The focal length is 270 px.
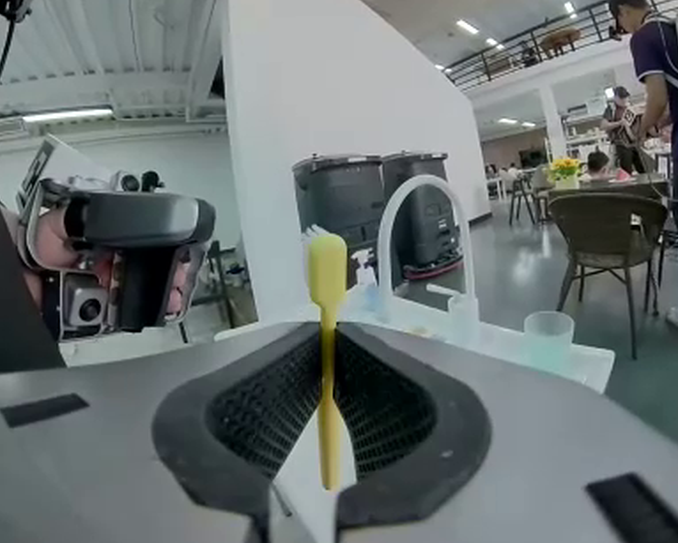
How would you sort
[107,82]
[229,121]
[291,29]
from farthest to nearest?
[107,82], [291,29], [229,121]

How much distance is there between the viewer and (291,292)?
1.355 m

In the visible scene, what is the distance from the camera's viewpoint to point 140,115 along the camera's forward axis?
3161mm

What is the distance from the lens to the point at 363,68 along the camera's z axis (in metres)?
2.222

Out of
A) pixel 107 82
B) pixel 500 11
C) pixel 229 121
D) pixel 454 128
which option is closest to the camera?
pixel 229 121

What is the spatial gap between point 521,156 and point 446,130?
5.163 metres

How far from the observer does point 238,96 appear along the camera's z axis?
3.238ft

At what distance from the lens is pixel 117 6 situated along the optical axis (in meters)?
1.032

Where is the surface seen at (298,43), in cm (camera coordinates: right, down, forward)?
(-35.6, -197.0, 177.5)

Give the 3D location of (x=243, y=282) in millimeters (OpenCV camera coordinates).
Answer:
(-1005, 138, 2799)

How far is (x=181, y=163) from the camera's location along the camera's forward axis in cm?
363.3

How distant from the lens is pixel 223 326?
8.433 feet

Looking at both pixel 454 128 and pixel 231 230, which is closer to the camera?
pixel 454 128

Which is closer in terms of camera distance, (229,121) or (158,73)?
(229,121)

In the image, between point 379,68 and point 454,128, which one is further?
point 454,128

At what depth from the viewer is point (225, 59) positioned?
0.999 metres

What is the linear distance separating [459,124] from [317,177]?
304.4cm

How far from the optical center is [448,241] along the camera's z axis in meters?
2.241

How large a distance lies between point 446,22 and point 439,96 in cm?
402.7

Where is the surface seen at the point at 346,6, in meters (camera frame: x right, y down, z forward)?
(0.111, -2.873, 2.024)

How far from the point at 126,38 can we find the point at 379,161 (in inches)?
104.46

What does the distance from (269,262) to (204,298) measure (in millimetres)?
1475

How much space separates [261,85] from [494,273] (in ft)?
6.830
